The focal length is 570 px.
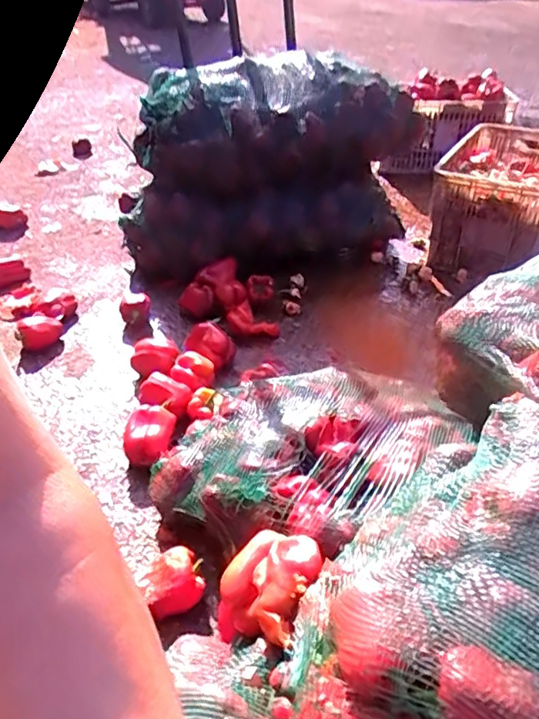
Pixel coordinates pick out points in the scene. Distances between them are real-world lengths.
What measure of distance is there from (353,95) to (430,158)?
86.6 centimetres

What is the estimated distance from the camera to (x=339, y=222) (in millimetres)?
1532

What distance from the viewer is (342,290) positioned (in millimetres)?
1553

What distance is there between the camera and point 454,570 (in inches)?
23.05

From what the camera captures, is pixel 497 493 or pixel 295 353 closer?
pixel 497 493

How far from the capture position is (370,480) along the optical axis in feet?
2.699

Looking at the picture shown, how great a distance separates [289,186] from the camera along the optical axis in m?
1.506

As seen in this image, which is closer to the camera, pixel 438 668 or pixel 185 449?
pixel 438 668

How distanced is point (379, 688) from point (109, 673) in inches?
13.88

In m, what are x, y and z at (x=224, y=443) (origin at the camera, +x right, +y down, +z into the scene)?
(-0.075, 0.140, 0.953)

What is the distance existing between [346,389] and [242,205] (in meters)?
0.732

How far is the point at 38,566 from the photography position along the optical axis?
0.257m

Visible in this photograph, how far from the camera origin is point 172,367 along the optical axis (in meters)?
1.212

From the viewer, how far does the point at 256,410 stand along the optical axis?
3.243ft

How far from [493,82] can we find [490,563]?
1807 millimetres

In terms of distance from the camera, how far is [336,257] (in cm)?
154.6

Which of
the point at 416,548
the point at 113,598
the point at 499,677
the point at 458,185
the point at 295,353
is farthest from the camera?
the point at 458,185

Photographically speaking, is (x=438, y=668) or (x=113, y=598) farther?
(x=438, y=668)

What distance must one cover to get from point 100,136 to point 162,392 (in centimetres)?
192.5

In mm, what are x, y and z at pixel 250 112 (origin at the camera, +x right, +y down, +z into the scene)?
(-48, -628, 1458)

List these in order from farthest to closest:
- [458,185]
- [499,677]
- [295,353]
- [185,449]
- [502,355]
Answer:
[458,185], [295,353], [185,449], [502,355], [499,677]

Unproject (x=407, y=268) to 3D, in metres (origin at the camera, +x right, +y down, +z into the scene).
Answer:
(0.397, -0.262, 1.648)

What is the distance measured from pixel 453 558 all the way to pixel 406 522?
0.260 ft
